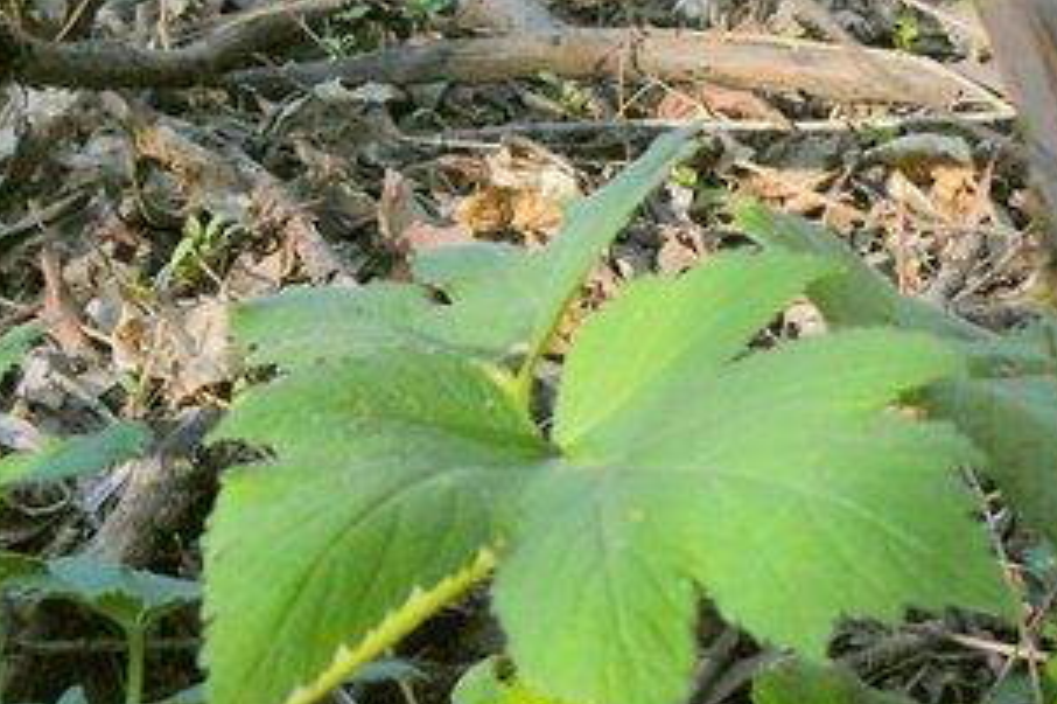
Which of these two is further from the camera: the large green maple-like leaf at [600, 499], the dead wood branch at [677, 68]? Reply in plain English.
The dead wood branch.
